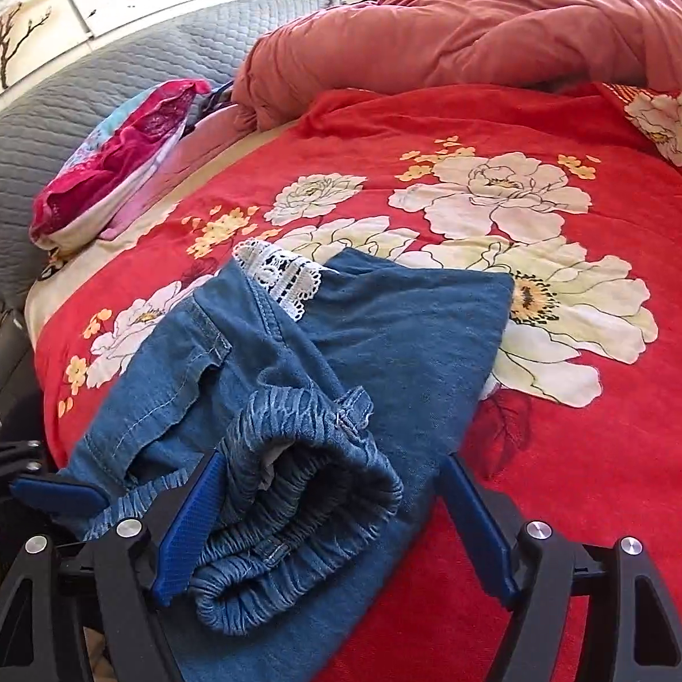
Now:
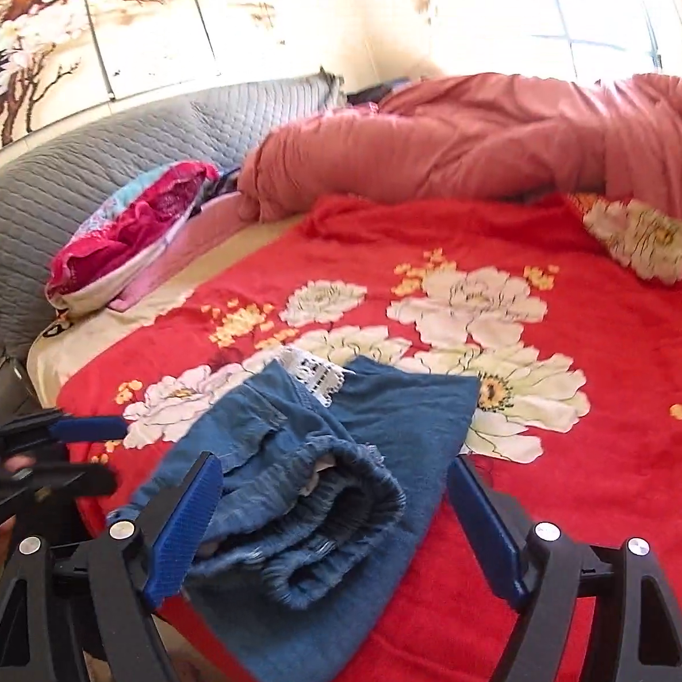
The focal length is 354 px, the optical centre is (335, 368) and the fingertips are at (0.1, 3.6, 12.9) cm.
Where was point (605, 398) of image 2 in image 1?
[674, 321]
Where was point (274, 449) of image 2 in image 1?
[216, 401]
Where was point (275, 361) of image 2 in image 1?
[233, 261]
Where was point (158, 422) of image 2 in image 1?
[119, 354]
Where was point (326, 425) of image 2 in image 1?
[291, 352]
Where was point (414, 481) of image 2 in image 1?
[414, 437]
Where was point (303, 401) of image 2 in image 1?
[264, 314]
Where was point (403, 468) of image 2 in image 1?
[399, 417]
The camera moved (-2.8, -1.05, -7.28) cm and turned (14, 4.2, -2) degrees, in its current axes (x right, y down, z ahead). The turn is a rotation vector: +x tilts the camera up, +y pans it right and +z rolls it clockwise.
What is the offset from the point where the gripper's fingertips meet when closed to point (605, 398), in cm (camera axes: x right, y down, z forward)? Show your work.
Same point in image 1: (674, 321)
Lens distortion: too large to triangulate
Depth ≈ 21.4 cm
Right of the camera ≈ 21.0 cm
Down from the camera ≈ 2.3 cm
From the fingertips = (right, down, depth) - fingertips = (21.0, 2.3, 21.4) - (0.1, 3.6, 12.9) = (20.9, -1.3, 8.5) cm
Between the fingers? no
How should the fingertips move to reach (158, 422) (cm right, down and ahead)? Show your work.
Same point in image 1: (119, 354)
Lens distortion: too large to triangulate
Depth ≈ 31.6 cm
Right of the camera ≈ -17.4 cm
Down from the camera ≈ 5.4 cm
From the fingertips = (right, down, depth) - fingertips = (-17.4, 5.4, 31.6) - (0.1, 3.6, 12.9) = (-17.5, 1.8, 18.7) cm
Between the fingers? no
